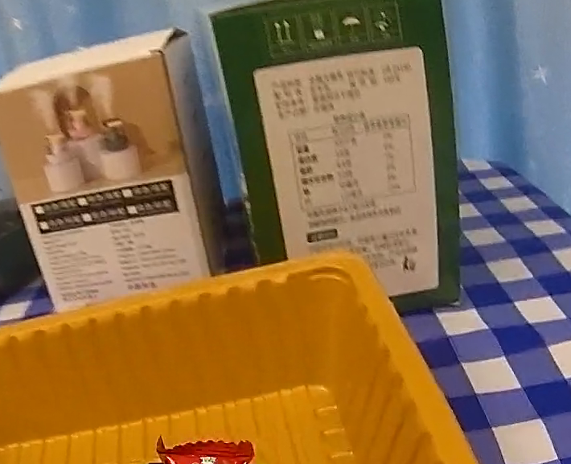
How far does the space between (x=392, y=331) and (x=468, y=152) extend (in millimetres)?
457

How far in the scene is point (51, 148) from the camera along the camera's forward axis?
402 millimetres

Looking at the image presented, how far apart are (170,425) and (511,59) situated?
0.541 metres

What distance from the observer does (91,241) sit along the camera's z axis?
43.2cm

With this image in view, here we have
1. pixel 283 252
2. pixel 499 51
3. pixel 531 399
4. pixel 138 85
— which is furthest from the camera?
pixel 499 51

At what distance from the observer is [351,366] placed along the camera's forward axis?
28.6 centimetres

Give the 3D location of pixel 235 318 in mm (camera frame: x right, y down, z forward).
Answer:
(-26, 44, 305)

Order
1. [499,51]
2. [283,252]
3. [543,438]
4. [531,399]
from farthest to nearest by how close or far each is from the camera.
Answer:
[499,51], [283,252], [531,399], [543,438]

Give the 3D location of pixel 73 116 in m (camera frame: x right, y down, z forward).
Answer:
(-0.143, -0.084, 0.393)

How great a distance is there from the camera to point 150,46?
0.391 metres

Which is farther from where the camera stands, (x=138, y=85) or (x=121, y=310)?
(x=138, y=85)

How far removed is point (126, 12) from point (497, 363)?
23.44 inches

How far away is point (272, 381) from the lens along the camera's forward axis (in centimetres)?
31.6

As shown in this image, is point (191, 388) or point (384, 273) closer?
point (191, 388)

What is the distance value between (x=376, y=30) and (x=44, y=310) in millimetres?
332

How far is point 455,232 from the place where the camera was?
363 millimetres

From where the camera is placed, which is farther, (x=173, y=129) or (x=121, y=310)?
(x=173, y=129)

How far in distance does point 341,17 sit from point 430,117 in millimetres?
75

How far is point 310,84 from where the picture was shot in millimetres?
316

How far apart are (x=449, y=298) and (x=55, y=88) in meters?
0.298

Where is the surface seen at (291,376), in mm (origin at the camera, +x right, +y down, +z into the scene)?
(4, 77, 317)

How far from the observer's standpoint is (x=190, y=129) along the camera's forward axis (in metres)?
0.417

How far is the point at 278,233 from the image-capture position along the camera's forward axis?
349 mm
